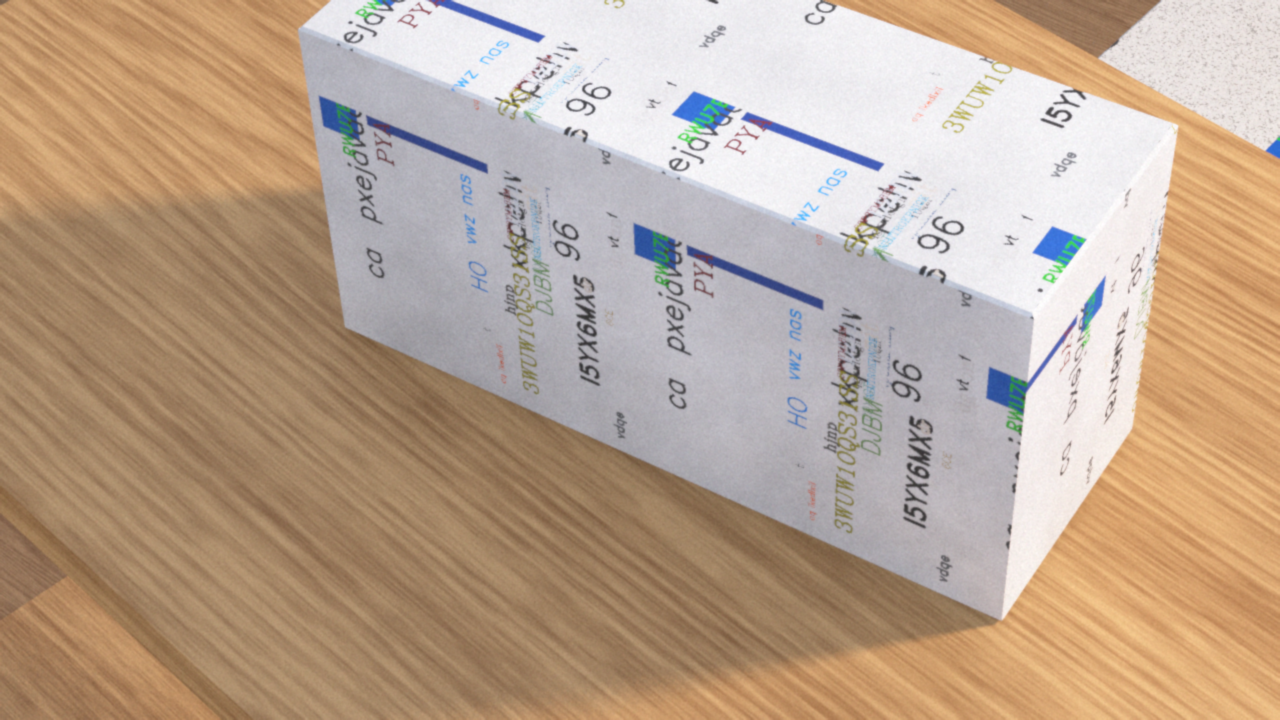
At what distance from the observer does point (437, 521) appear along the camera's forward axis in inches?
22.90

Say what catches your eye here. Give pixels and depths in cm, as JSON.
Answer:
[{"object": "box", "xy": [757, 254], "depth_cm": 52.3}]

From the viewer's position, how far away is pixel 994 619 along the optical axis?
1.827 ft

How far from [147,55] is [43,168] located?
5.1cm

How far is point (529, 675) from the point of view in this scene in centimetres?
55.0

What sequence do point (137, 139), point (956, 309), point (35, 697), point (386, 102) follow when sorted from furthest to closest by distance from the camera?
point (35, 697), point (137, 139), point (386, 102), point (956, 309)

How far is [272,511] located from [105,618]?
29.0 cm

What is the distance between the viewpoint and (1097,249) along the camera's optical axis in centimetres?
51.1

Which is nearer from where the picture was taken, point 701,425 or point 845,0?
point 701,425

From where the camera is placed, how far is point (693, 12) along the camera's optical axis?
56.0cm

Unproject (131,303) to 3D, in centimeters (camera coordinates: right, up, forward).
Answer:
(-12.6, 1.4, 63.5)

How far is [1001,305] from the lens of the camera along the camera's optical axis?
0.493m

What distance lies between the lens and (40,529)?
0.588m

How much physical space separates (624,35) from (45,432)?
0.170 m

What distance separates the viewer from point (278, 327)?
628 mm

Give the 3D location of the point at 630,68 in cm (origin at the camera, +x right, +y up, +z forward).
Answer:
(-0.2, 6.2, 54.7)

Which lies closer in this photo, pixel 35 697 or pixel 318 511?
pixel 318 511

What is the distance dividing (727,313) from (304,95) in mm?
194
